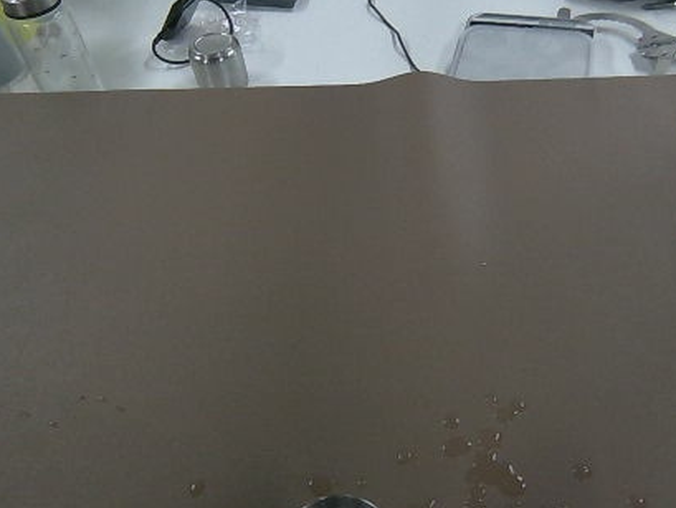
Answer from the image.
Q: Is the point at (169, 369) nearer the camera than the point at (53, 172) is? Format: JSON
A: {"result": true}
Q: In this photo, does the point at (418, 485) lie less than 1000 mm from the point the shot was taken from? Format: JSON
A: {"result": true}
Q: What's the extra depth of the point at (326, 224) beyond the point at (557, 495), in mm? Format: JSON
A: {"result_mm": 158}
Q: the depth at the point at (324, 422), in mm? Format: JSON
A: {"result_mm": 467}
